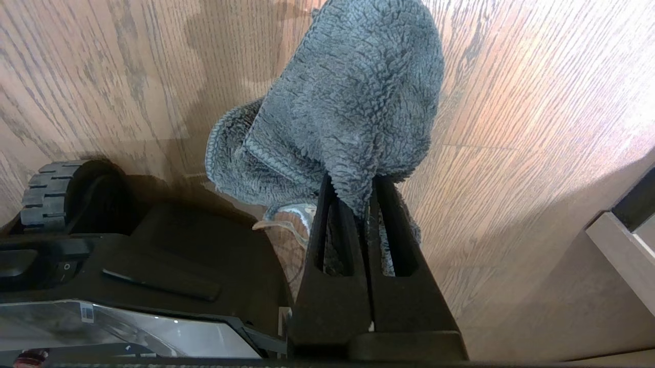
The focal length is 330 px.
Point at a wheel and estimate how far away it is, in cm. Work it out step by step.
Position in the image: (55, 194)
Edges: (44, 166), (80, 211)
Apparent size = √((80 − 44)² + (211 − 166)²) = 58 px
Real size ≈ 7.3 cm
Depth = focal length × real size ÷ apparent size = 330 × 7.3 ÷ 58 = 41.5 cm
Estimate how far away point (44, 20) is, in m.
0.365
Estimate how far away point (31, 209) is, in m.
0.397
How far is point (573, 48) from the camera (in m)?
0.402
